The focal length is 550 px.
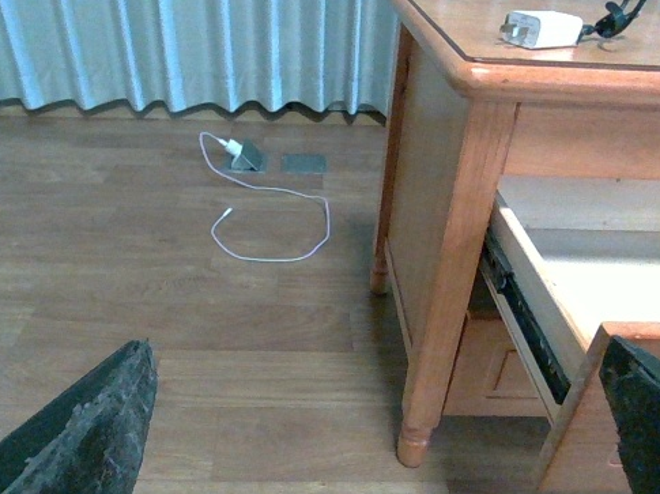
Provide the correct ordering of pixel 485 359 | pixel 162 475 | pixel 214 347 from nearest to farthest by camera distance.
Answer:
pixel 485 359
pixel 162 475
pixel 214 347

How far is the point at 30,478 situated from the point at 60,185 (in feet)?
4.403

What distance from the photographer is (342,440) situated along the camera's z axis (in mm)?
716

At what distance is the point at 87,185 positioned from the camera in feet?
4.146

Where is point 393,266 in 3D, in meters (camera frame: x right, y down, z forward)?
(0.095, 0.029, 0.816)

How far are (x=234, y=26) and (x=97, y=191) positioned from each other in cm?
64.2

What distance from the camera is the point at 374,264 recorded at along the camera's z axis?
0.948 metres

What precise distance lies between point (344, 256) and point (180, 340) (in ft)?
1.226

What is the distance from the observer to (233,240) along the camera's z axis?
111.2 centimetres

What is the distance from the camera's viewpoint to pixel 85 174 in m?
1.309

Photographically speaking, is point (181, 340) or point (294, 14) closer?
point (181, 340)

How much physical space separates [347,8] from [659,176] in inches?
49.59

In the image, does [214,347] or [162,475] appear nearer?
[162,475]

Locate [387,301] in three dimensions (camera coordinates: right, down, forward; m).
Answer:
(0.102, 0.097, 0.975)

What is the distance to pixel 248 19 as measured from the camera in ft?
5.043

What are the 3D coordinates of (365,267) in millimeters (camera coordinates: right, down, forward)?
(68, 40, 1056)

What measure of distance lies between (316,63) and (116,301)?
98.1 centimetres

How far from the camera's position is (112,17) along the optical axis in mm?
1487

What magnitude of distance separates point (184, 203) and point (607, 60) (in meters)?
0.979

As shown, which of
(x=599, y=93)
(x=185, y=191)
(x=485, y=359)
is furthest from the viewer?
(x=185, y=191)

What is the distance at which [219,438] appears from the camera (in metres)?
0.707

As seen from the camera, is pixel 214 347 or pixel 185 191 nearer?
pixel 214 347

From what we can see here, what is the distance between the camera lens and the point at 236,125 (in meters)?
1.632
